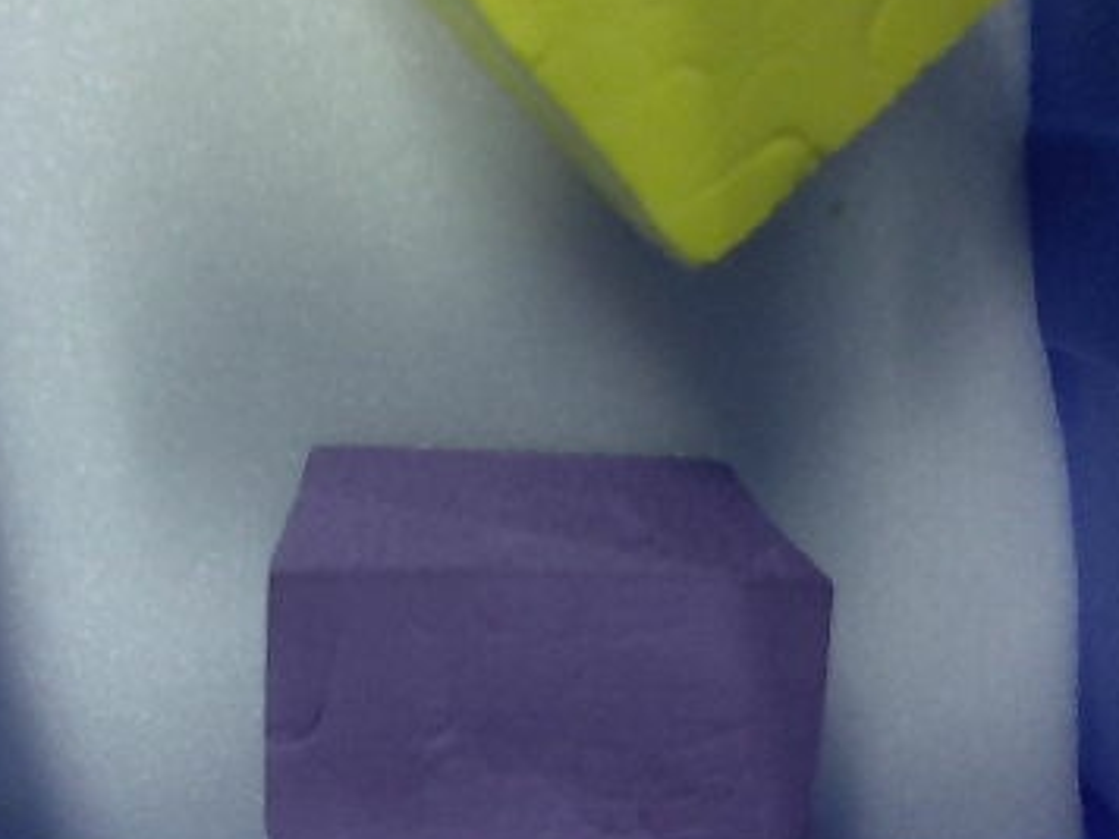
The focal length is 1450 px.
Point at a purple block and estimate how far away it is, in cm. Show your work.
Pixel: (529, 806)
Opposite edges: (264, 766), (814, 778)
Span in the image = √((814 − 264)² + (778 − 766)²) = 550 px
True span ≈ 6.0 cm
Depth = focal length × true span / span in the image = 1450 × 6.0 / 550 = 15.8 cm
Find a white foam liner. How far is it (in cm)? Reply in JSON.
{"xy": [61, 252], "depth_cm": 20.2}
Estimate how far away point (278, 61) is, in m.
0.20
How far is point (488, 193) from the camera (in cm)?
20.2
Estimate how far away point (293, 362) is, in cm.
20.6
